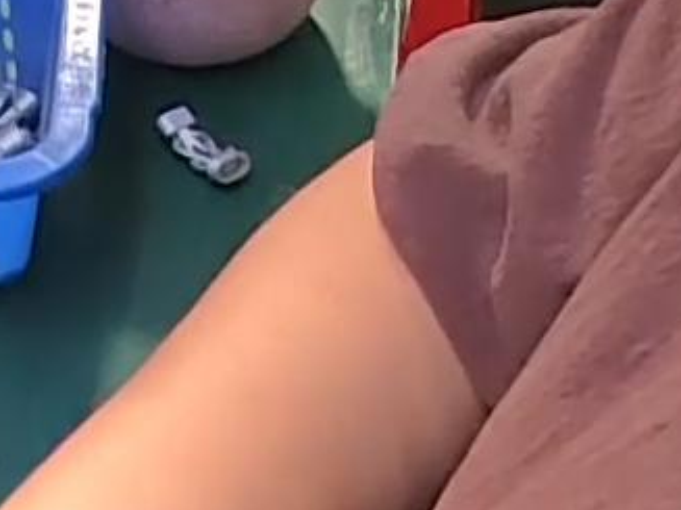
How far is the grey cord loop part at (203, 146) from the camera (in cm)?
47.0
